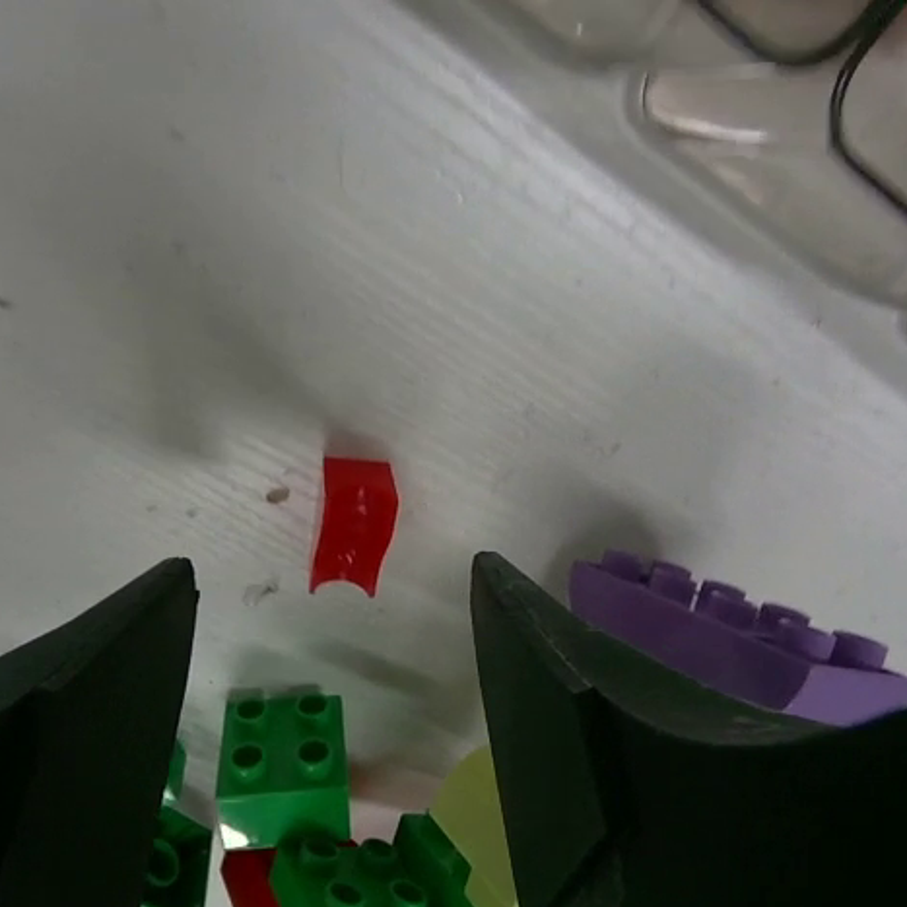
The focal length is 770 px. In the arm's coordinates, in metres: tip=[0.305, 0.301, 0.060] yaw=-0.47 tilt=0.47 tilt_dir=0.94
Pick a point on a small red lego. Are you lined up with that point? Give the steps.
Small red lego: at (362, 496)
Spot straight below the gripper: (327, 516)
Gap right in the picture ≈ 0.008 m
Gap up in the picture ≈ 0.005 m
Picture right, in the arm's axes = (cos(yaw), sin(yaw)) = (cos(-0.47), sin(-0.47)) = (0.892, -0.453)
Picture up, in the arm's axes = (-sin(yaw), cos(yaw)) = (0.453, 0.892)
Move = gap right × picture right + gap up × picture up = 0.008 × (0.892, -0.453) + 0.005 × (0.453, 0.892) = (0.009, 0.001) m
New position = tip + move = (0.305, 0.301) + (0.009, 0.001) = (0.314, 0.302) m
Length of the move = √(0.009² + 0.001²) = 0.009 m
Lined up (within 0.02 m)? 0.009 < 0.02, so yes
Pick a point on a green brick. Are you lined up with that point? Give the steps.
Green brick: at (284, 748)
Spot straight below the gripper: (327, 516)
Gap right in the picture ≈ -0.013 m
Gap up in the picture ≈ -0.061 m
Picture right, in the arm's axes = (cos(yaw), sin(yaw)) = (cos(-0.47), sin(-0.47)) = (0.892, -0.453)
Picture up, in the arm's axes = (-sin(yaw), cos(yaw)) = (0.453, 0.892)
Move = gap right × picture right + gap up × picture up = -0.013 × (0.892, -0.453) + (-0.061) × (0.453, 0.892) = (-0.039, -0.049) m
New position = tip + move = (0.305, 0.301) + (-0.039, -0.049) = (0.266, 0.252) m
Length of the move = √((-0.039)² + (-0.049)²) = 0.063 m
Lined up (within 0.02 m)? 0.063 ≥ 0.02, so no
